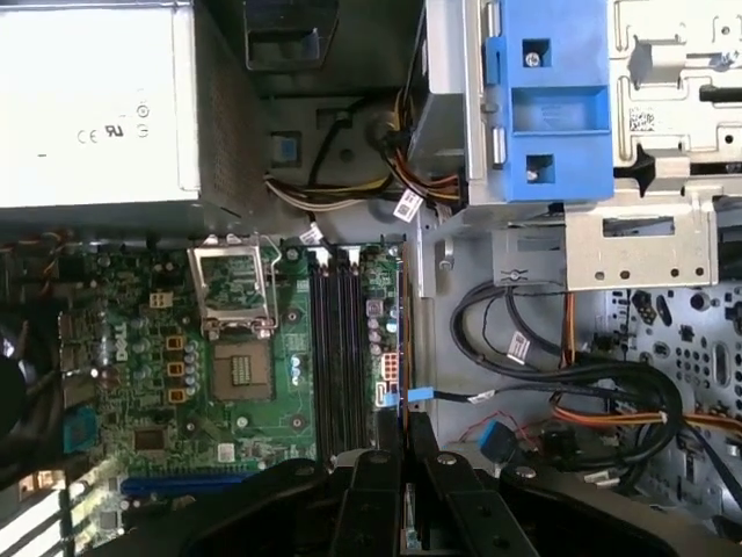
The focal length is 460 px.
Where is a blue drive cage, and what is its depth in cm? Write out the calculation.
Location: (547, 81)
Edges: (491, 102), (608, 98)
Apparent size = √((608 - 491)² + (102 - 98)²) = 117 px
True size ≈ 4.3 cm
Depth = focal length · true size / apparent size = 460 · 4.3 / 117 = 16.9 cm
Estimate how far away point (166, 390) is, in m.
0.32
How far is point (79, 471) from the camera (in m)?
0.31
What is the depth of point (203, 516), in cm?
8.7
